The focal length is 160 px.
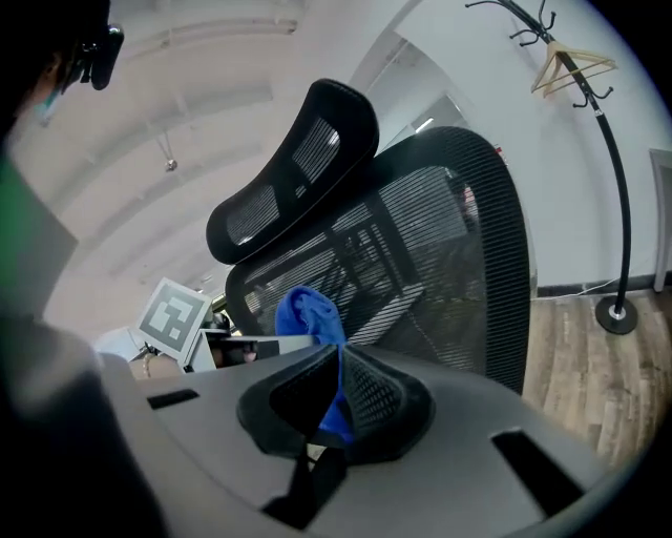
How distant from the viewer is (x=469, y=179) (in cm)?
11.8

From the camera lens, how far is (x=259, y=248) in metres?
0.261

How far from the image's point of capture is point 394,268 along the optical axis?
0.590ft

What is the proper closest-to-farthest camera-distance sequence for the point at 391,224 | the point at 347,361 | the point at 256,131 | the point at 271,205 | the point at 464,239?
the point at 347,361 < the point at 464,239 < the point at 391,224 < the point at 271,205 < the point at 256,131

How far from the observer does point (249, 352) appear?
0.144m

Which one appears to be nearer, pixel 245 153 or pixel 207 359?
pixel 207 359

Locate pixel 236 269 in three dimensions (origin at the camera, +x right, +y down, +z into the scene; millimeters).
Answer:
(-227, 5, 313)

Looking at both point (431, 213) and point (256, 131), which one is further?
point (256, 131)

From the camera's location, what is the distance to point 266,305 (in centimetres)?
28.3

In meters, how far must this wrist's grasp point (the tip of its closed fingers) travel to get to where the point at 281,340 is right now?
0.083

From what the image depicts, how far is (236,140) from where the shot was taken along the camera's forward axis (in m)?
2.178

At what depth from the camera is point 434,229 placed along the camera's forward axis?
0.484 feet

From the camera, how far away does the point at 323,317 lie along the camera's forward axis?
18.8cm

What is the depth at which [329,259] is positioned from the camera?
0.217m

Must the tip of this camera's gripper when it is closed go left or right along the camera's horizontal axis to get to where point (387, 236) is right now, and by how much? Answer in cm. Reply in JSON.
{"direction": "right", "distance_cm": 6.1}

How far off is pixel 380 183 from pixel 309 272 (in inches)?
6.09

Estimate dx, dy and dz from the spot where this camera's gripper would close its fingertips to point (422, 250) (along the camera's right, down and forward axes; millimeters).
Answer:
(94, -70, 51)

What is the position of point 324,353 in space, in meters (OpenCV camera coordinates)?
(-0.010, 0.054, 0.092)

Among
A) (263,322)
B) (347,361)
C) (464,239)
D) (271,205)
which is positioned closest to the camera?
(347,361)

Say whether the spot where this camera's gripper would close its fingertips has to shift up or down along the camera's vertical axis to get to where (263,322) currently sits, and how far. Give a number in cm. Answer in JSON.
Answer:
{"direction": "down", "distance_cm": 5.8}

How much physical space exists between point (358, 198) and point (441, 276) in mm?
131

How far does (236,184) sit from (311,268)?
441.1 centimetres

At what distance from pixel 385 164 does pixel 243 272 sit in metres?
0.319

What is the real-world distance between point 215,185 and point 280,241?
164.30 inches

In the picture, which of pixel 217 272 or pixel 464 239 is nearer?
pixel 464 239

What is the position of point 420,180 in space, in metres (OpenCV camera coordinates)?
(0.084, -0.092, 0.146)

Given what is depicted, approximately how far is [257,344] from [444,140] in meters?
0.286
